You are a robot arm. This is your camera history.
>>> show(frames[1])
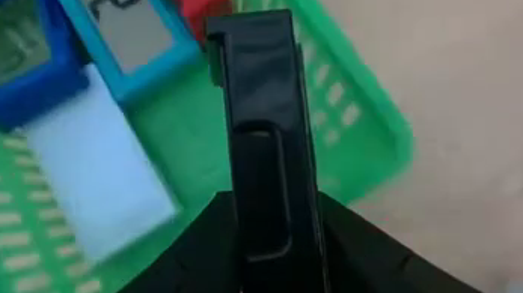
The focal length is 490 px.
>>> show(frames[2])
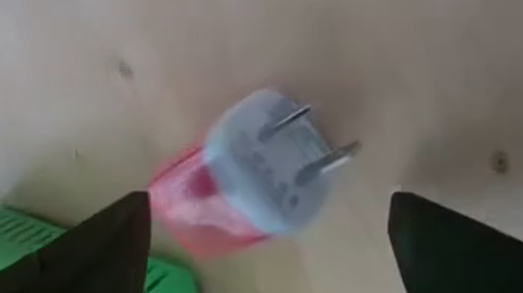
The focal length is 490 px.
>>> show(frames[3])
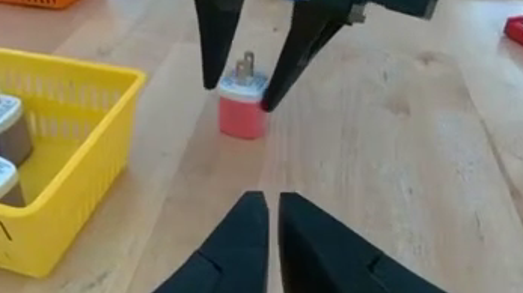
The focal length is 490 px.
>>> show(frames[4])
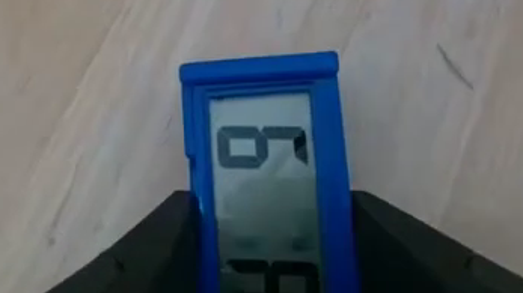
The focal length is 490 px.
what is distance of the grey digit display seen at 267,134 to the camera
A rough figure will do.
The depth is 0.10 m.
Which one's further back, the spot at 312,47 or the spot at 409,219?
The spot at 312,47 sits farther back.
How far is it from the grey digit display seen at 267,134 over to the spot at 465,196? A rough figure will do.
Around 0.04 m, point to point.
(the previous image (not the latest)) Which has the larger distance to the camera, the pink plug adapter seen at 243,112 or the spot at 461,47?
The spot at 461,47 is the more distant one.
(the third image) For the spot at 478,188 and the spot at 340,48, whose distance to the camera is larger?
the spot at 340,48
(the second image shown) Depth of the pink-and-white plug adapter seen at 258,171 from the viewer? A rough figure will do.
Roughly 0.10 m from the viewpoint.
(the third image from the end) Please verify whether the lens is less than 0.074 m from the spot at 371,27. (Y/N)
N.
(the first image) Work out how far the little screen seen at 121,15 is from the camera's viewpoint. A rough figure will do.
0.16 m, roughly.
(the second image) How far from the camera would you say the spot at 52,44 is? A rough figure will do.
Depth: 0.15 m.
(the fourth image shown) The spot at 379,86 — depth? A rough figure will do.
That's 0.11 m.
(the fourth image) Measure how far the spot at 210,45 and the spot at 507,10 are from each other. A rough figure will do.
Around 0.07 m, point to point.
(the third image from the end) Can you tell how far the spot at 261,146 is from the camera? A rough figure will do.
0.11 m from the camera.
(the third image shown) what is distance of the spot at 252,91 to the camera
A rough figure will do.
It's roughly 0.30 m from the lens.
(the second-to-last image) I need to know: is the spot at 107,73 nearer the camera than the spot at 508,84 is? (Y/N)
Y.
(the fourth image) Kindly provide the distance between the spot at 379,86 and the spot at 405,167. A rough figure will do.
The distance is about 0.02 m.
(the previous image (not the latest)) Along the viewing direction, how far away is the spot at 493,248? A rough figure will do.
I'd say 0.25 m.
